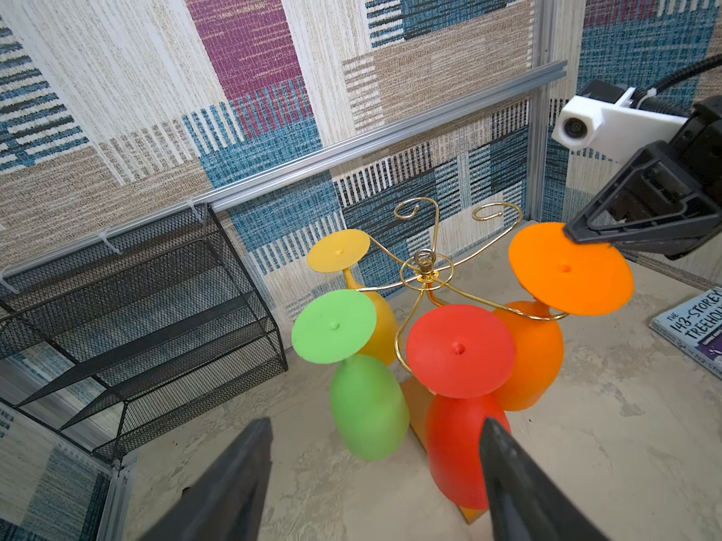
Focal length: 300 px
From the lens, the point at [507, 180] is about 834 mm away.
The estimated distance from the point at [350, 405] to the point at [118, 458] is 662 mm.
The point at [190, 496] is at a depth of 65 mm.
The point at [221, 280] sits 635 mm from the camera.
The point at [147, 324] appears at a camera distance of 611 mm.
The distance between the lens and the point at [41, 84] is 408 mm.
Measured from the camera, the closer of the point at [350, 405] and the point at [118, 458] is the point at [350, 405].
